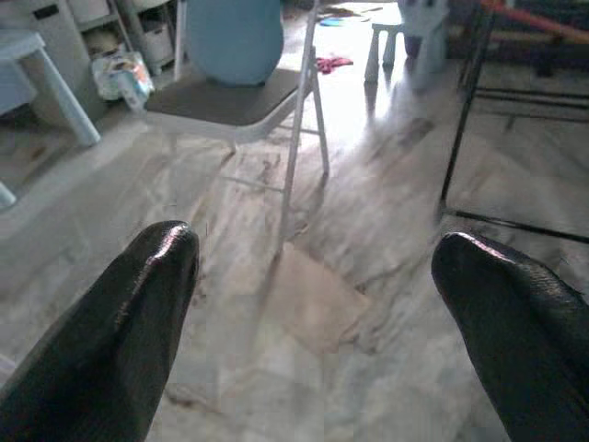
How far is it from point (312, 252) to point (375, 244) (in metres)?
0.190

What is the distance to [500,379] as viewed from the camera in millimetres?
77

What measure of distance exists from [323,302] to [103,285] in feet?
3.148

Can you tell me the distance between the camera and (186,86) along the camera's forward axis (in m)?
1.028

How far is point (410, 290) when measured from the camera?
3.320 feet

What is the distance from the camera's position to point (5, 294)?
109.7 cm

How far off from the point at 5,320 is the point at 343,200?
1.050 m

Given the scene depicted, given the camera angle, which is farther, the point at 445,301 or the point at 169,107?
the point at 169,107

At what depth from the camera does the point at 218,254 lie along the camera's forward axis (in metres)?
1.144

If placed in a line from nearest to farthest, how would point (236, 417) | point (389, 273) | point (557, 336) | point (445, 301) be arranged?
point (557, 336)
point (445, 301)
point (236, 417)
point (389, 273)

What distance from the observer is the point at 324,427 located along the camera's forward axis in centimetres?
80.0

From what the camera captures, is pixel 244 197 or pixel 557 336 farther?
pixel 244 197

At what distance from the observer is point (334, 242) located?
114.6 cm

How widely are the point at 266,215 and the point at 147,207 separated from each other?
0.432 metres

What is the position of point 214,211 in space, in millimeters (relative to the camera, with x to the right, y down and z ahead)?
(-289, -37, 1284)

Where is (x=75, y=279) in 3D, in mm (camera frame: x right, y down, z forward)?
(-670, 170, 1116)

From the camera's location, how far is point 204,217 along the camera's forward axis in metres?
1.265

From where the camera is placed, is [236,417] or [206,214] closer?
[236,417]

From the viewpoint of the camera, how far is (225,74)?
100.5cm

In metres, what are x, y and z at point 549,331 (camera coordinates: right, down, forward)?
(0.042, 0.018, 0.063)

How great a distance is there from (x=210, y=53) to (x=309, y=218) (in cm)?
56.4

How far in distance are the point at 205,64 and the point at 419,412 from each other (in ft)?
3.278

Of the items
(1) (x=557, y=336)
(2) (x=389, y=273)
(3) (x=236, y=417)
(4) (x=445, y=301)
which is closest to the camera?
(1) (x=557, y=336)
